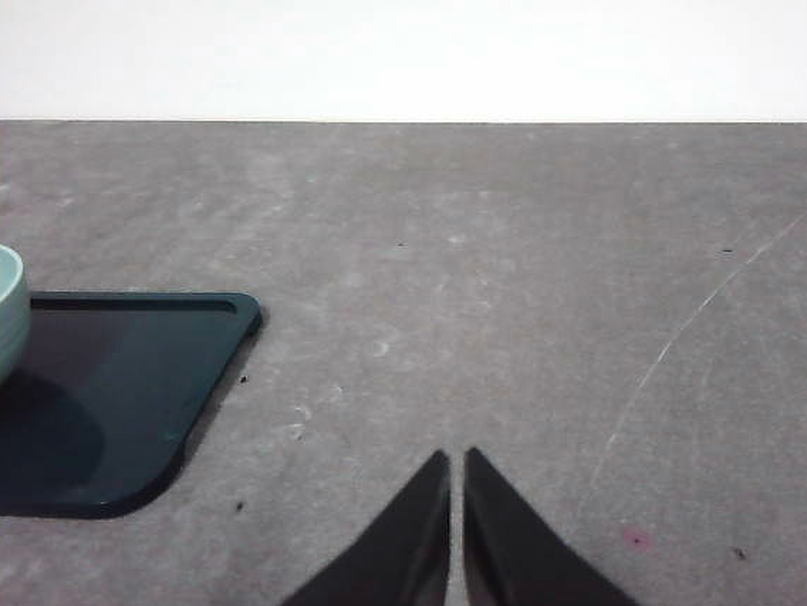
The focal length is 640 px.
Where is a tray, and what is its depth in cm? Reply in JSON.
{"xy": [95, 411], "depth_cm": 30.7}
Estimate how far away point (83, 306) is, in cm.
38.9
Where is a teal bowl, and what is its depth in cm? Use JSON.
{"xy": [7, 289], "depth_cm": 29.1}
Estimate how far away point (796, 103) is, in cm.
63.6
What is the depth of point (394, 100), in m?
0.670
